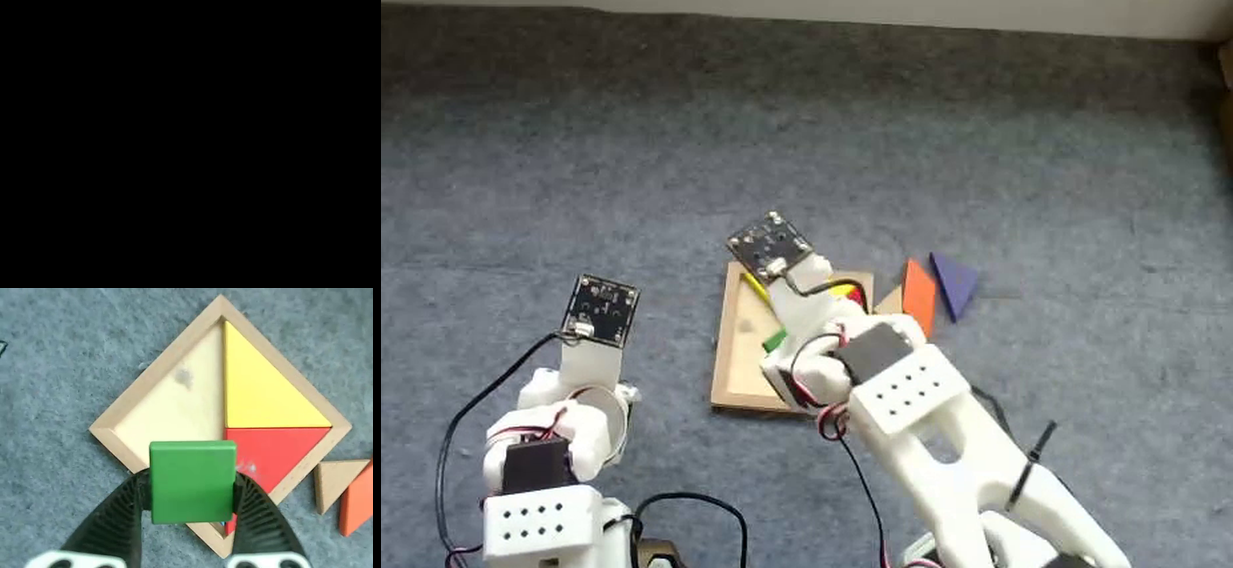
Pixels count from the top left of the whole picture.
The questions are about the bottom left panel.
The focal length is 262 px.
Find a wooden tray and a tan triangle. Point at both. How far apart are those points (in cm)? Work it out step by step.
Wooden tray: at (154, 364), depth ≈ 16.5 cm
Tan triangle: at (333, 483), depth ≈ 17.0 cm
Gap in the image plane ≈ 13.7 cm
Depth gap = 17.0 - 16.5 = 0.5 cm
Distance = sqrt(gap in the image plane^2 + depth gap^2) = sqrt(13.7^2 + 0.5^2) = 13.7 cm
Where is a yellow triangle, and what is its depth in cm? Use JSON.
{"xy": [262, 387], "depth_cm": 16.8}
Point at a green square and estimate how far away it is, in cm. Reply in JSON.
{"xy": [192, 481], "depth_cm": 10.8}
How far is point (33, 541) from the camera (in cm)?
17.2
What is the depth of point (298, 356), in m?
0.179
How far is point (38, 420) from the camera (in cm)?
17.2
